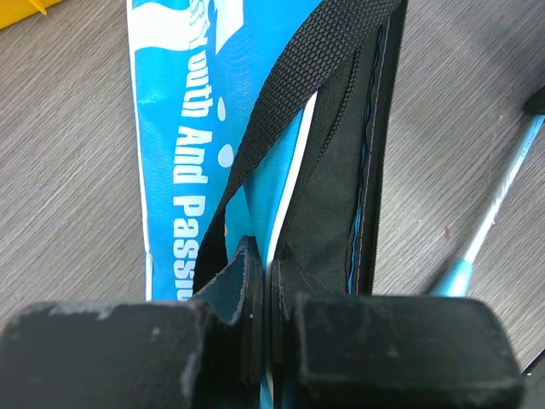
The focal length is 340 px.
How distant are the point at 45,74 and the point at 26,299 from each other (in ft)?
0.518

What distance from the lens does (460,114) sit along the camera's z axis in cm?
24.3

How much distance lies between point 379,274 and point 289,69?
174mm

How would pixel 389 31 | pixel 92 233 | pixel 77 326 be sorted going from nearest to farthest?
pixel 77 326 < pixel 389 31 < pixel 92 233

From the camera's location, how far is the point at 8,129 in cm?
23.1

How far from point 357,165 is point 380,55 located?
0.069 m

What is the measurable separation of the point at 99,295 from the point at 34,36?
187mm

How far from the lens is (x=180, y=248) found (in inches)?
8.60

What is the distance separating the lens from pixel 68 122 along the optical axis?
0.763 ft

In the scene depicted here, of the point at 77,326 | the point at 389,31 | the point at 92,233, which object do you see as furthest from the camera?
the point at 92,233

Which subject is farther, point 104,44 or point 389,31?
point 104,44

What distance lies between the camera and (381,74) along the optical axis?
0.205 metres

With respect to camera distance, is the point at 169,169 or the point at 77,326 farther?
the point at 169,169

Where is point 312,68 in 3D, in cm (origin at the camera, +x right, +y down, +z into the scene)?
(1.3, -4.6, 11.0)

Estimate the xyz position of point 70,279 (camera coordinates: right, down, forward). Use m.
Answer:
(-0.142, 0.051, 0.232)

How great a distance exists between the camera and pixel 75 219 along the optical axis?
0.232 meters

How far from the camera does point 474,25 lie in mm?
244

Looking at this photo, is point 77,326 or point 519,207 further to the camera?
point 519,207

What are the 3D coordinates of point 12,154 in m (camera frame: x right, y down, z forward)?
(-0.182, -0.036, 0.231)

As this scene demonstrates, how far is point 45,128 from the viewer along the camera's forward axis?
232mm

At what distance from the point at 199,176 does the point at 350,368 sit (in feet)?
0.647

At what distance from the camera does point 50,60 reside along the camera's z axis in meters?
0.232

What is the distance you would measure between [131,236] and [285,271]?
0.551 ft
